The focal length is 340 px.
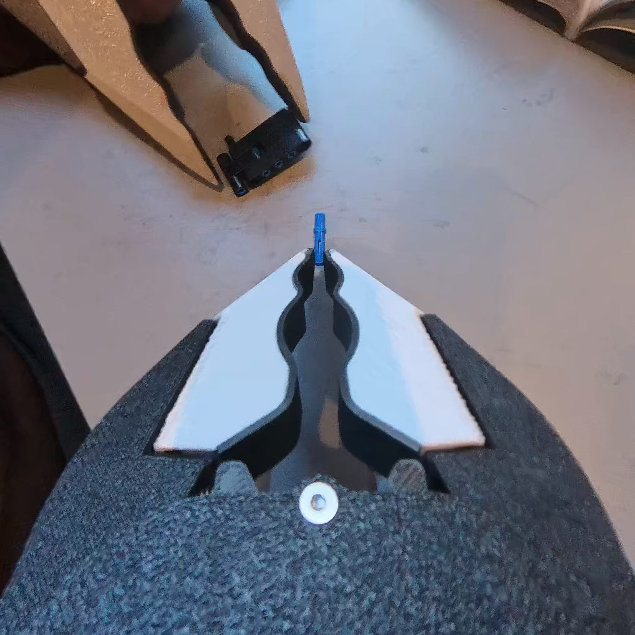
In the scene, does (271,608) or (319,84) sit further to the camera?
(319,84)

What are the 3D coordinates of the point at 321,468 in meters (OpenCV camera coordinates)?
(0.002, 0.063, 0.148)

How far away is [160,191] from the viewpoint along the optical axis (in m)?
0.179

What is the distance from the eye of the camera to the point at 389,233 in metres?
0.162

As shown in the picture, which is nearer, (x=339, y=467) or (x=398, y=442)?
(x=398, y=442)

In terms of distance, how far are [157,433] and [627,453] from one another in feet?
0.562

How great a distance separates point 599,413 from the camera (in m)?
0.140

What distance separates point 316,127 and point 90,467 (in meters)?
0.178

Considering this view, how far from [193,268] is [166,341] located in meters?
0.038

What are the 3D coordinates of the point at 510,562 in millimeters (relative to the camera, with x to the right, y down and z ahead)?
(26, 33, 48)

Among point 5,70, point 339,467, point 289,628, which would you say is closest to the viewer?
point 289,628

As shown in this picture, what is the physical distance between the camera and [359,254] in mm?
162

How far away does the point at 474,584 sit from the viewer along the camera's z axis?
0.047 meters

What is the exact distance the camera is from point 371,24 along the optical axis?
0.600 feet

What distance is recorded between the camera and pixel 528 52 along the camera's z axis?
0.169 metres

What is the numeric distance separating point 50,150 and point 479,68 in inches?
9.83

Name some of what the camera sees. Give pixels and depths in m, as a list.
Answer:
- small blue pin (318,232): 0.149 m
- black assembly (268,154): 0.167 m

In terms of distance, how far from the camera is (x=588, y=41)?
167 mm
